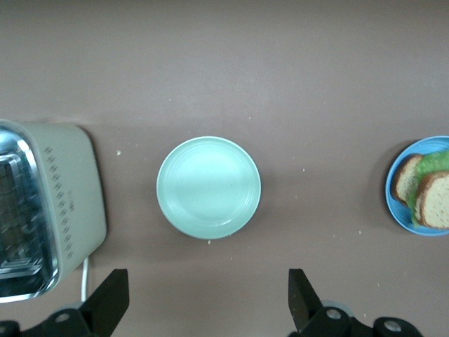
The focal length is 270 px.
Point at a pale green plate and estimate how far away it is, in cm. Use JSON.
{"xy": [208, 186], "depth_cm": 53.4}
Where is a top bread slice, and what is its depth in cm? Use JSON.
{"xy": [405, 180], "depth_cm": 52.5}
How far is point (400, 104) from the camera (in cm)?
52.5
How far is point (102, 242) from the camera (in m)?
0.554
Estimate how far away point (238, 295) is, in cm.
57.6
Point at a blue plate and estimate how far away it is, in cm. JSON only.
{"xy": [438, 143], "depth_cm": 53.2}
